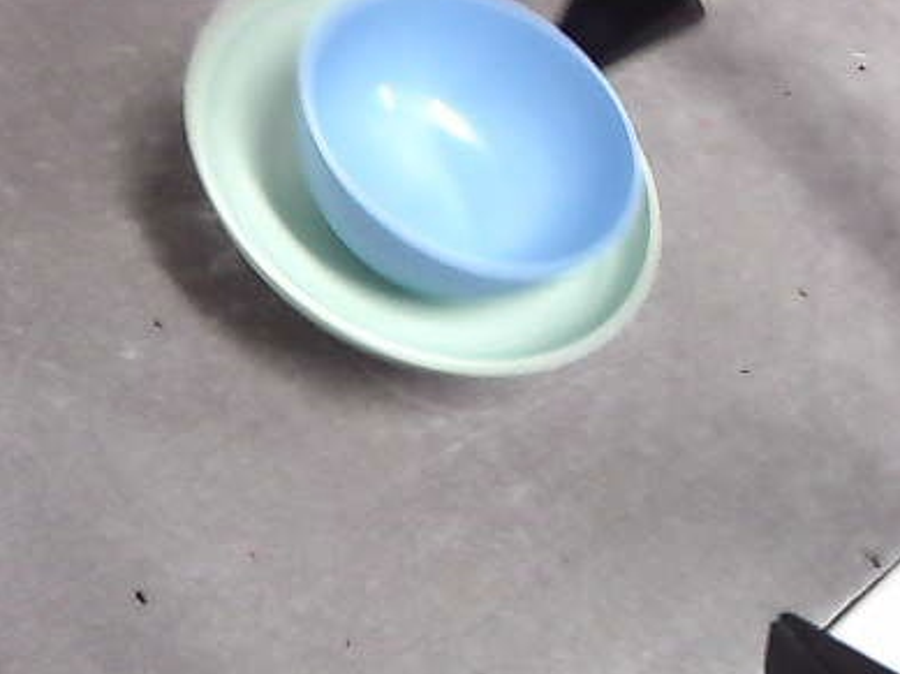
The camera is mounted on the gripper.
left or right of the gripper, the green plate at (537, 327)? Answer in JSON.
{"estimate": "right"}
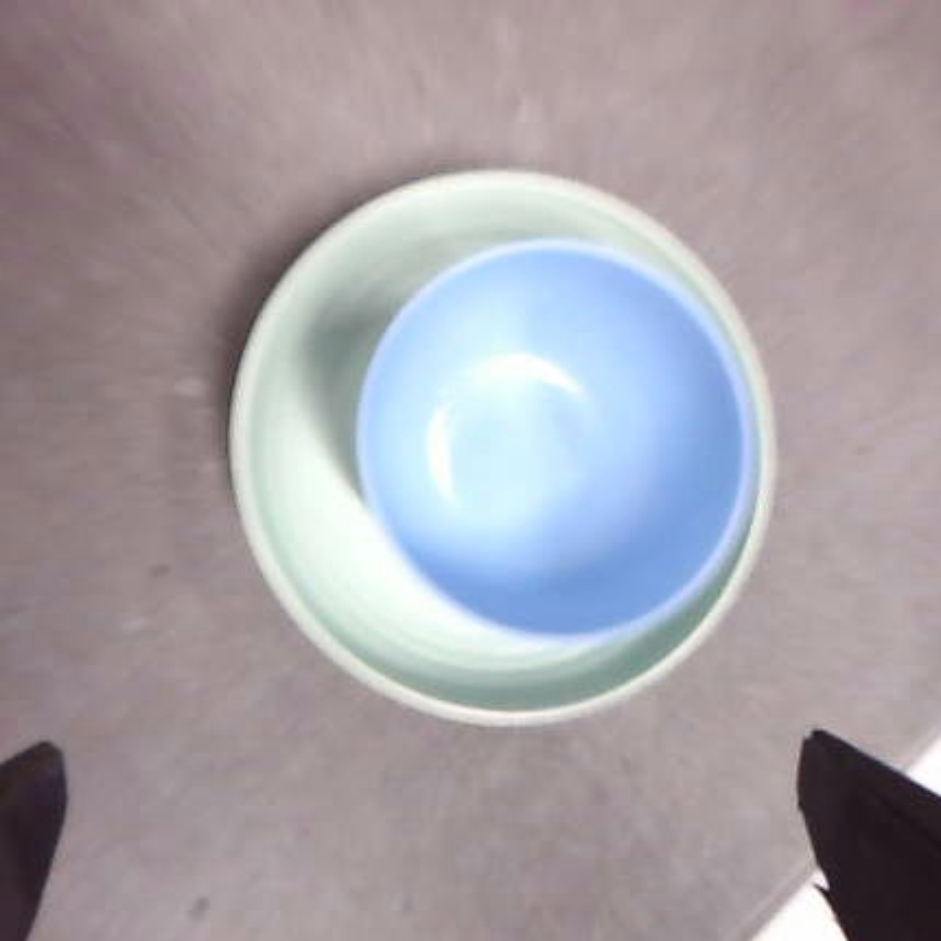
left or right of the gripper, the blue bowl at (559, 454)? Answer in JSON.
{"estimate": "right"}
